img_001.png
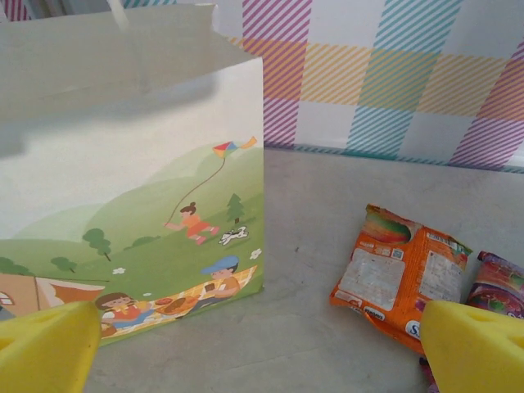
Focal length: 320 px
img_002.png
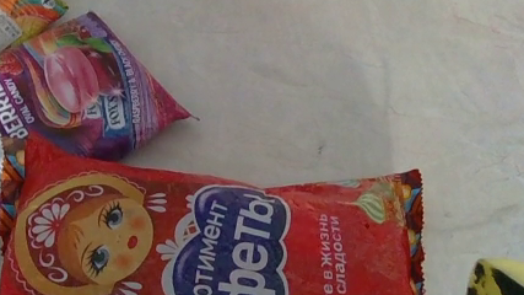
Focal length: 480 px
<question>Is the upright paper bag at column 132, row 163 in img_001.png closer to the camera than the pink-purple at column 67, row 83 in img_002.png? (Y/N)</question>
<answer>Y</answer>
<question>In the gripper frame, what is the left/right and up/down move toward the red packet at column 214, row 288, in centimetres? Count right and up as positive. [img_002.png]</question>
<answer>(-0.4, -10.0)</answer>
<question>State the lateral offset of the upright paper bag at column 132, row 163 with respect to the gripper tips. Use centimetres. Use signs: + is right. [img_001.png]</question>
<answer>-7.0</answer>
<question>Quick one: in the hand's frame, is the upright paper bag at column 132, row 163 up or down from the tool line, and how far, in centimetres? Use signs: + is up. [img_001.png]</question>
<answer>+1.1</answer>
